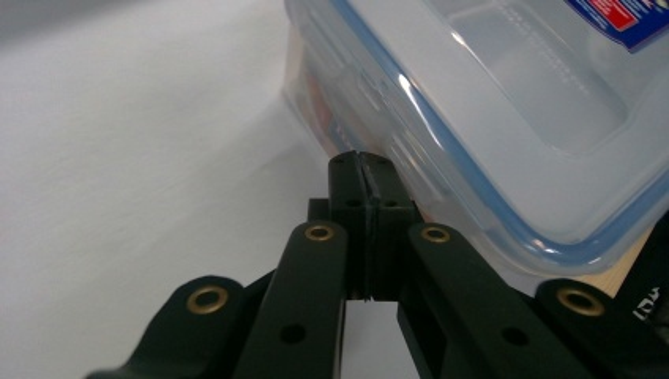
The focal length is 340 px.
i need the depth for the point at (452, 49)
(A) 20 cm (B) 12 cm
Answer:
A
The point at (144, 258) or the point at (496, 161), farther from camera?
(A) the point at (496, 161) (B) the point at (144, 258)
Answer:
A
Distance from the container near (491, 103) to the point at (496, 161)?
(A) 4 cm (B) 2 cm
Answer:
A
